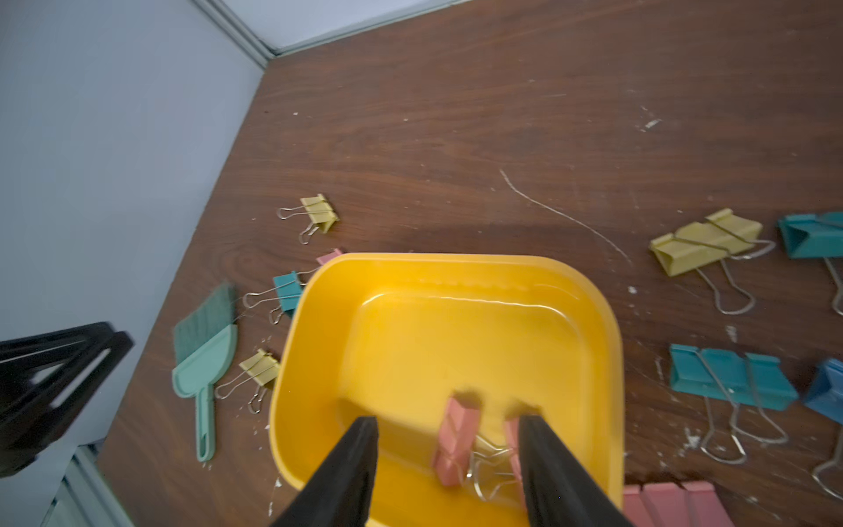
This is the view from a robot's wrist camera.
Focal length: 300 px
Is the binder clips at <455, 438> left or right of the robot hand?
Right.

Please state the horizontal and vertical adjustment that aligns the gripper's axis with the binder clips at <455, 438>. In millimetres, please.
16mm right, 119mm down.

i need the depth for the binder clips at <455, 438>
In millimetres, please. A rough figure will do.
About 221mm.

